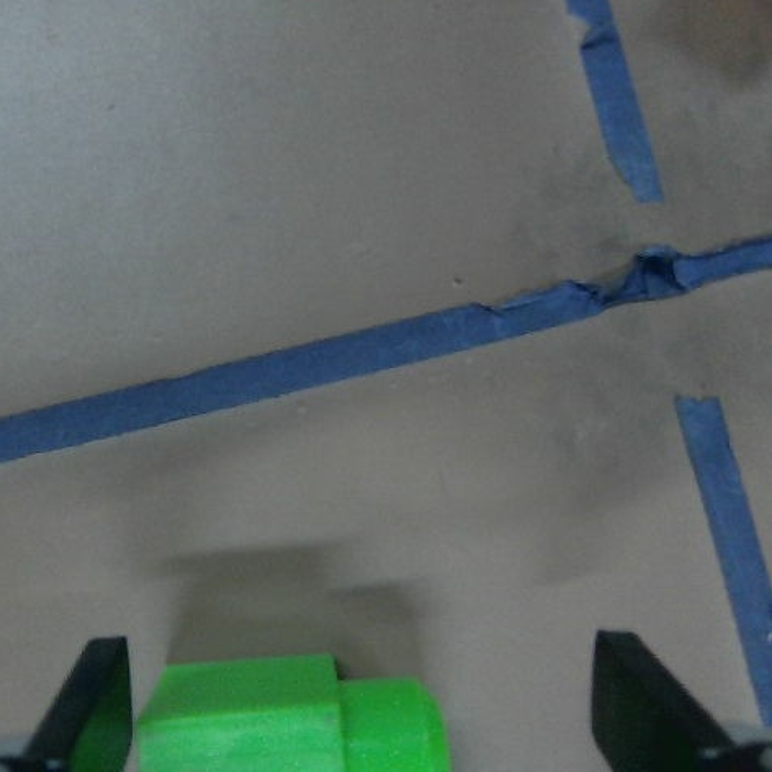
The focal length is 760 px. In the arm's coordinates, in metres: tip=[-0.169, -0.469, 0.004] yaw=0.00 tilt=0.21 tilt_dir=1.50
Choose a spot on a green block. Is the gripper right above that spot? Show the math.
Green block: at (273, 713)
Where the gripper would land: (352, 639)
Gap right in the image: about -0.017 m
Gap up in the image: about -0.006 m
Image right, in the arm's axes = (cos(yaw), sin(yaw)) = (cos(0.00), sin(0.00)) = (1.000, 0.000)
Image up, in the arm's axes = (-sin(yaw), cos(yaw)) = (0.000, 1.000)
Move = gap right * image right + gap up * image up = -0.017 * (1.000, 0.000) + (-0.006) * (0.000, 1.000) = (-0.017, -0.006) m
New position = tip + move = (-0.169, -0.469) + (-0.017, -0.006) = (-0.186, -0.475) m
Length of the move = sqrt((-0.017)^2 + (-0.006)^2) = 0.018 m
Lined up (within 0.02 m)? 0.018 < 0.02, so yes
